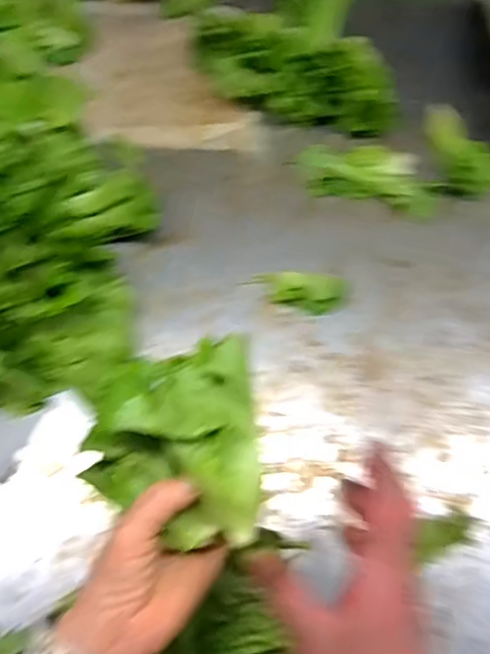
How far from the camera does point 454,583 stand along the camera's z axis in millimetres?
498

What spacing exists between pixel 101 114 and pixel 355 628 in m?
0.640

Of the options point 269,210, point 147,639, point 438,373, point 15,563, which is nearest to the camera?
point 147,639

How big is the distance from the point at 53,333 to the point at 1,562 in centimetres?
20.4

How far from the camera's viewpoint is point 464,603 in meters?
0.493

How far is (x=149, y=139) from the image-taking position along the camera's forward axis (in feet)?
2.209

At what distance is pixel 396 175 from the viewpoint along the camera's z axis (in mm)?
666

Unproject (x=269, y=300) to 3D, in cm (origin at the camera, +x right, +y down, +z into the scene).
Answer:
(2.5, -2.9, 59.2)

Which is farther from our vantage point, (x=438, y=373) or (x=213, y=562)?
(x=438, y=373)

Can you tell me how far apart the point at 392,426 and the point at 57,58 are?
603 mm

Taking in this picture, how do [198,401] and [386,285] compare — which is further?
[386,285]

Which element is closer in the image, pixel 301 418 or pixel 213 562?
pixel 213 562

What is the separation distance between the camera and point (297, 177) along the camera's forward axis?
2.169 feet

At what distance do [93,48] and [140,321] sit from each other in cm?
39.7

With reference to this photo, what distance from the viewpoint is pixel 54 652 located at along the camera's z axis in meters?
0.330

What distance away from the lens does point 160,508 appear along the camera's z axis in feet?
1.146

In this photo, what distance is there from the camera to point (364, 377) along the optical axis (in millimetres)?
570

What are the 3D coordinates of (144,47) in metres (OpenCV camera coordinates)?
(-0.134, -0.370, 0.734)

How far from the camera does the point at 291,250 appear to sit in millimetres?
626

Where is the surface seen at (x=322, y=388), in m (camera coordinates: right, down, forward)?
(0.077, 0.061, 0.567)

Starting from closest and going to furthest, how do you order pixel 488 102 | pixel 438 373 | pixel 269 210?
pixel 438 373, pixel 269 210, pixel 488 102

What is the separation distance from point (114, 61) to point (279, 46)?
23.5cm

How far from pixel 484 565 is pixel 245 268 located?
0.363 m
